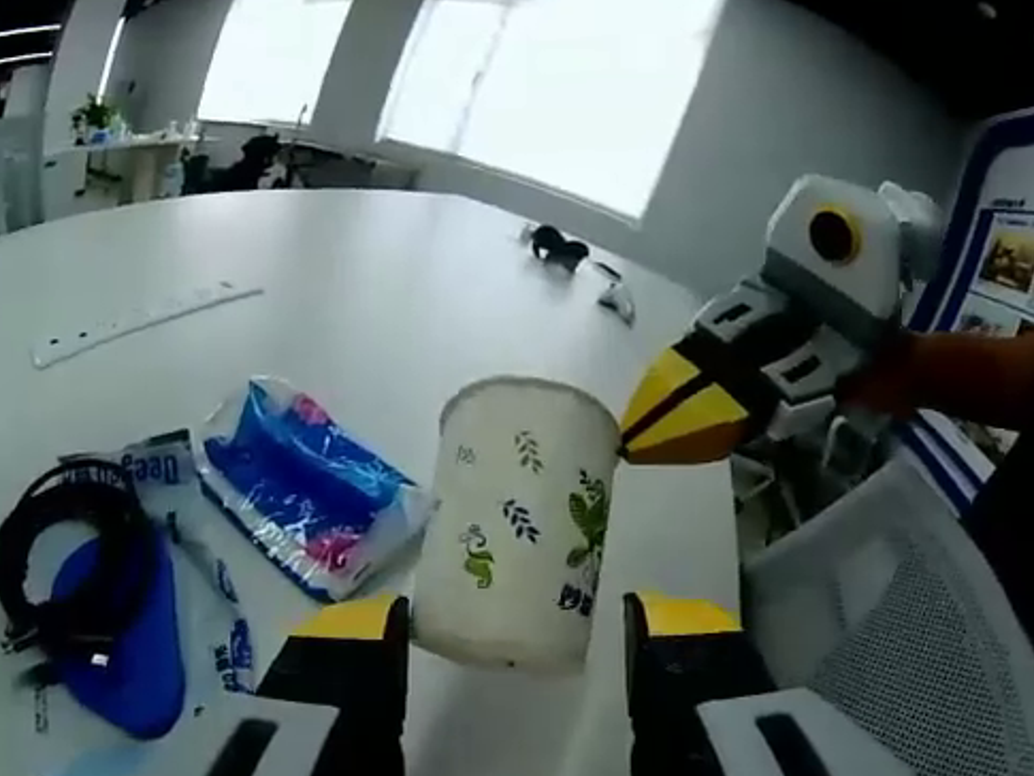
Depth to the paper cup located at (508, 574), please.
Seen from the camera, the paper cup located at (508, 574) lies at a depth of 0.110 m.

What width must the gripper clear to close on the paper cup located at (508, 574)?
In reality, the paper cup located at (508, 574) is 0.049 m wide.

